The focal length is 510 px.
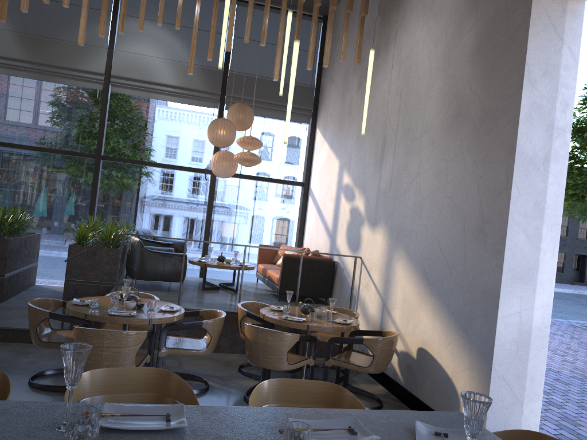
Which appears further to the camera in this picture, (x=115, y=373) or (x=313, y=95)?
(x=313, y=95)

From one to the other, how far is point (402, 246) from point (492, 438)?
4152 millimetres

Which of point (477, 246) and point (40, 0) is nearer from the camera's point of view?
point (477, 246)

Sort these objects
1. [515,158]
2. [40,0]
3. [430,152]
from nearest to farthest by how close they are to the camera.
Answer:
[515,158] → [430,152] → [40,0]

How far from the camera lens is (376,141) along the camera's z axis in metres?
6.89

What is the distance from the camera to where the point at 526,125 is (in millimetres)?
4054

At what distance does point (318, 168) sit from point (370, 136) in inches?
97.7

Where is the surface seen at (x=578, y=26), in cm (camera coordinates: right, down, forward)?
(232, -159, 415)

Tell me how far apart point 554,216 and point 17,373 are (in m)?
5.07

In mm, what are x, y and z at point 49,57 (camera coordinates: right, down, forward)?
(-4240, -2835, 8837)

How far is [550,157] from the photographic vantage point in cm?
411

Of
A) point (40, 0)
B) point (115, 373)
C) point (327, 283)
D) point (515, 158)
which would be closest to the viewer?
point (115, 373)

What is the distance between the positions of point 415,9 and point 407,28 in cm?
24

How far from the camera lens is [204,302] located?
6881mm

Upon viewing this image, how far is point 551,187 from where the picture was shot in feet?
13.5

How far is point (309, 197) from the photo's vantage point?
32.5 ft

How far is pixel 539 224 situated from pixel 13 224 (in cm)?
683

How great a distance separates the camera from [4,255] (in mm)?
7100

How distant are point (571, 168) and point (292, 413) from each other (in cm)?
1386

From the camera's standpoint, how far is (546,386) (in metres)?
6.84

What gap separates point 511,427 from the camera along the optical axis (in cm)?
407

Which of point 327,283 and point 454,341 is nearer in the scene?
point 454,341

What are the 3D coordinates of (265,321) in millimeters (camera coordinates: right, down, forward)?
(-301, 1103, 5512)
